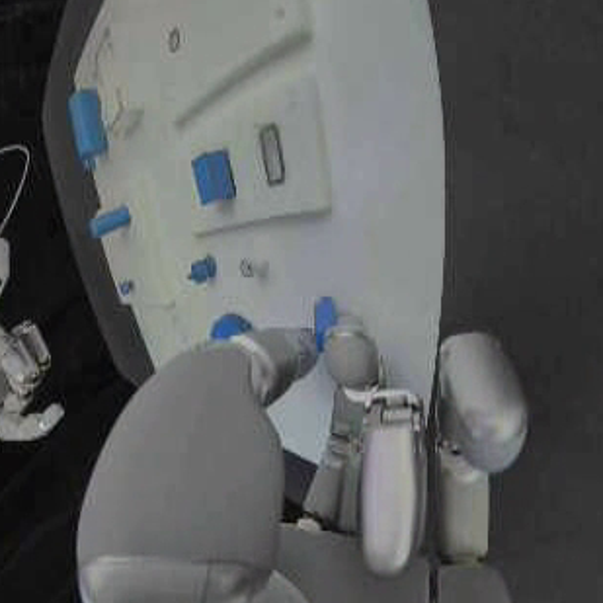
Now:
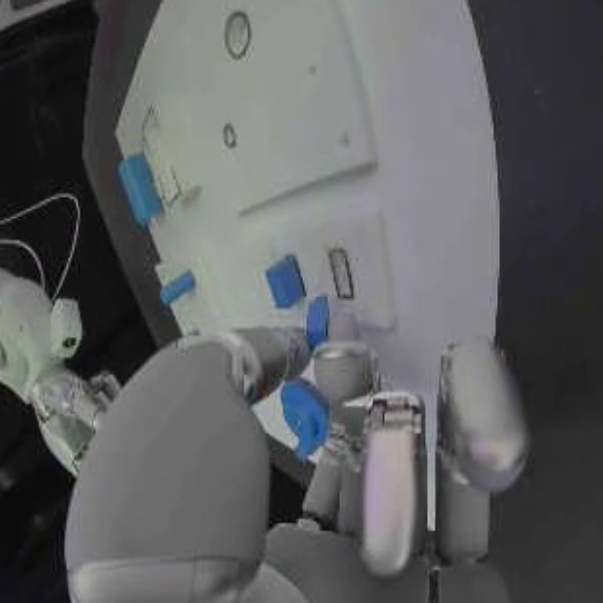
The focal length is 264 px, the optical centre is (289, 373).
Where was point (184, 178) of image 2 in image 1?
[128, 98]
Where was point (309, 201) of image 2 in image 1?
[244, 90]
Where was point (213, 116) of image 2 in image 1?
[162, 27]
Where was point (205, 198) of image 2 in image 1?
[147, 116]
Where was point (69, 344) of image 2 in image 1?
out of view
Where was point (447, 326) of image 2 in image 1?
[392, 200]
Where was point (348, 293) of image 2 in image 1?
[279, 176]
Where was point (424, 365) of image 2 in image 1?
[367, 257]
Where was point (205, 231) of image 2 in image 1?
[144, 154]
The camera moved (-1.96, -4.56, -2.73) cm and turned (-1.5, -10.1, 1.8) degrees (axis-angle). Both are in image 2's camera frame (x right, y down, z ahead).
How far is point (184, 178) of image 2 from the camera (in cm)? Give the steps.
In image 1: (128, 98)
Lens distortion: too large to triangulate
Estimated depth ≈ 18.6 cm
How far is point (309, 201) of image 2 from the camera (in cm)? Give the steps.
In image 1: (244, 90)
Lens distortion: too large to triangulate
Estimated depth ≈ 13.5 cm
